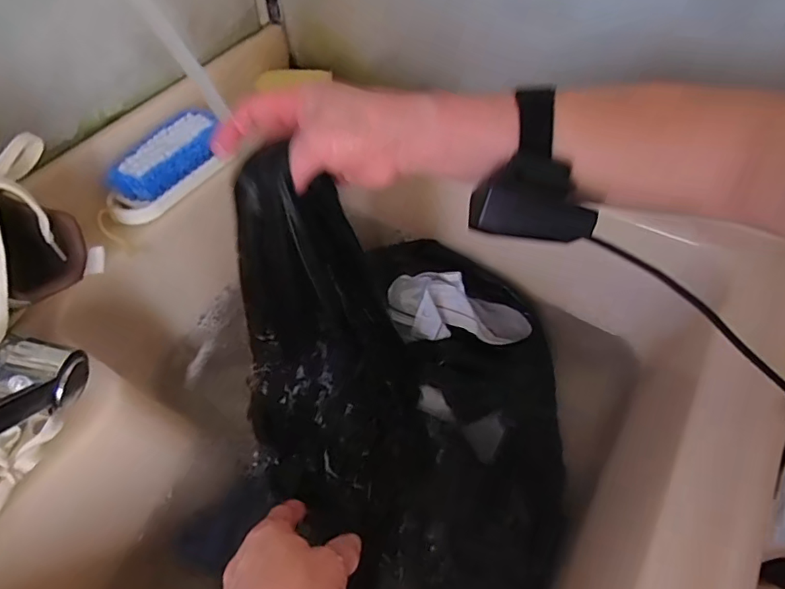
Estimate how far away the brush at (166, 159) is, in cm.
52.3
